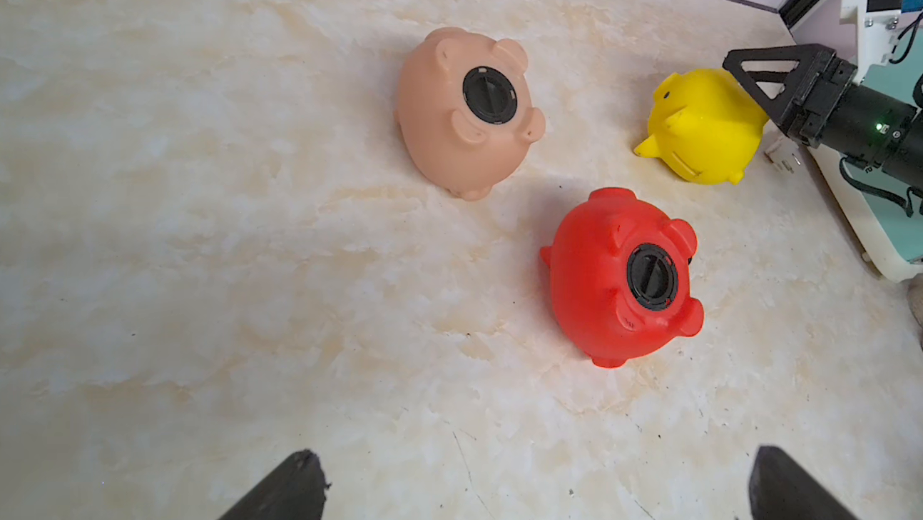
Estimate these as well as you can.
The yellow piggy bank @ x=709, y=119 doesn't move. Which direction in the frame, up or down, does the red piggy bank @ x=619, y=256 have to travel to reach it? up
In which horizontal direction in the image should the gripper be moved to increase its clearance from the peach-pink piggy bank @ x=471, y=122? right
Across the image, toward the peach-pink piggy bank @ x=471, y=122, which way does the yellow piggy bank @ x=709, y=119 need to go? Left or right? left
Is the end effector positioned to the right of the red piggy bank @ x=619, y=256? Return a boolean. false
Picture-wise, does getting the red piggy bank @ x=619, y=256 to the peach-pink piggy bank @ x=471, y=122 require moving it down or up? up
